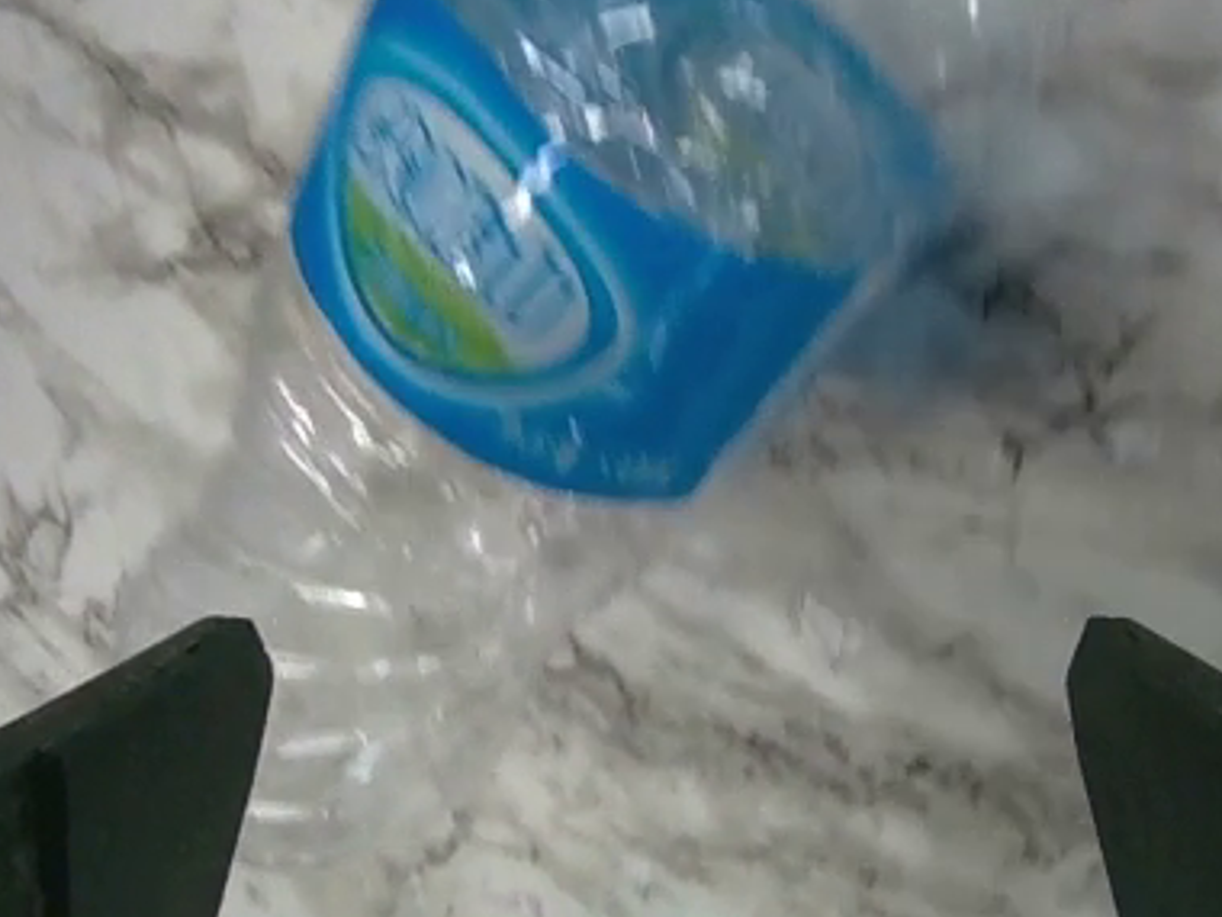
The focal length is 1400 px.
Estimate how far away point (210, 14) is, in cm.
24.8
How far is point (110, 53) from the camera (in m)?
0.271
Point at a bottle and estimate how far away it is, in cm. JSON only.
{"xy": [802, 11], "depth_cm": 13.5}
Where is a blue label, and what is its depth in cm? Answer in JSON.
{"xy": [586, 336], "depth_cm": 13.4}
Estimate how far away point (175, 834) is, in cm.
12.4
